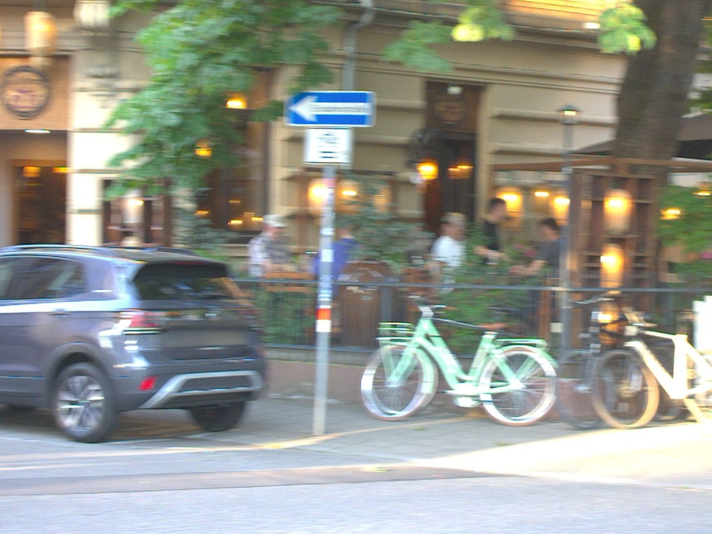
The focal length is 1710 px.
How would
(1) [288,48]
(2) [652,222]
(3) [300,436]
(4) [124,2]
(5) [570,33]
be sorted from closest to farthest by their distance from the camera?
(3) [300,436]
(2) [652,222]
(1) [288,48]
(4) [124,2]
(5) [570,33]

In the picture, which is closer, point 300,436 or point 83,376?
point 83,376

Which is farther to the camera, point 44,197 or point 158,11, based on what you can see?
point 44,197

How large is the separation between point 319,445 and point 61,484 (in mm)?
3645

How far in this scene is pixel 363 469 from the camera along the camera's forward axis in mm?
12508

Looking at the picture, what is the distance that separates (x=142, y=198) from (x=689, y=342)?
6.00 meters

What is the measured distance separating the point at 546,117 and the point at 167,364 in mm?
11639

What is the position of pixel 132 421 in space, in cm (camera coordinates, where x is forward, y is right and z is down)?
(1364, -178, 122)

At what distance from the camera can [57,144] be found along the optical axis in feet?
73.4

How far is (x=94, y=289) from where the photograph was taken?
13.9 m

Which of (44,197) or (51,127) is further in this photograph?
(44,197)

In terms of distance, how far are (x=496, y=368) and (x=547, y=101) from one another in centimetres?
942

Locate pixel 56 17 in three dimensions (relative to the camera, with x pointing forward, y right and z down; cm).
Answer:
(1947, -343, -283)

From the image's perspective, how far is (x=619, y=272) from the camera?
1544 centimetres

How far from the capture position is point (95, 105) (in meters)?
20.3

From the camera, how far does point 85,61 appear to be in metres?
20.5

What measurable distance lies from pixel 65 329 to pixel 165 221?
4.61 meters

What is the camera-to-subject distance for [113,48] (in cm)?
2014

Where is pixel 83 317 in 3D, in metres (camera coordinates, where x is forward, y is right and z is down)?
(13.77, -2.20, 0.41)

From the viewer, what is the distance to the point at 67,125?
20.6 meters

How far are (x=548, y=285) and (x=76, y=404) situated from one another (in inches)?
183

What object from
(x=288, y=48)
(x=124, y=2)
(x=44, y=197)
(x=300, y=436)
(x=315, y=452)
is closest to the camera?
(x=315, y=452)

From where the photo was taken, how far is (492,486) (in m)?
11.7
